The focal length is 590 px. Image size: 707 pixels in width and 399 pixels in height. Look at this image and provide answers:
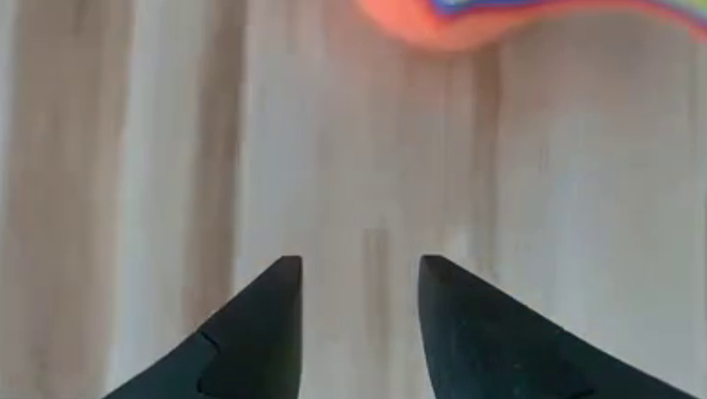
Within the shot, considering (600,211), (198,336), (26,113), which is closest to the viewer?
(198,336)

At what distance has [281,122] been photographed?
8.67 inches

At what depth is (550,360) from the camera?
0.227 ft

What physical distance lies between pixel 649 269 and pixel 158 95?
7.83 inches

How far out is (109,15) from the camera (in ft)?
0.705

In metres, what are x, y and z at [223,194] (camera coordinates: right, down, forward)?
(-0.048, -0.002, 0.216)

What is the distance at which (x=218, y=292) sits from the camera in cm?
21.3

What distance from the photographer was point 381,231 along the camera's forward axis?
0.222 m

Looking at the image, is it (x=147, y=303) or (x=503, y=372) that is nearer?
(x=503, y=372)

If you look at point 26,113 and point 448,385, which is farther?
point 26,113

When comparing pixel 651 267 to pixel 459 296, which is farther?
pixel 651 267

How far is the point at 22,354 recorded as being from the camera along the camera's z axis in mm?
203

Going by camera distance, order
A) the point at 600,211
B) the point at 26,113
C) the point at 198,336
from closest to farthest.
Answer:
1. the point at 198,336
2. the point at 26,113
3. the point at 600,211

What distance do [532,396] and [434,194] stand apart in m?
0.162

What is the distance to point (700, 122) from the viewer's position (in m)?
0.240

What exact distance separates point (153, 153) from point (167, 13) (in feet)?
0.177

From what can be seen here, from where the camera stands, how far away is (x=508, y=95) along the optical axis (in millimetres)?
232

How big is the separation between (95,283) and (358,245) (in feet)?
0.318

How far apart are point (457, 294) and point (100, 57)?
0.591ft

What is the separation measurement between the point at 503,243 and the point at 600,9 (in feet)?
0.336

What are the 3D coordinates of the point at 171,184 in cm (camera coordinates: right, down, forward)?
(-6.8, -0.6, 21.4)

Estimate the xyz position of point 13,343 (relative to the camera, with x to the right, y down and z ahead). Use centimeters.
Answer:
(-12.2, 5.2, 20.3)

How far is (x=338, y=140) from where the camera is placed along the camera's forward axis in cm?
22.2
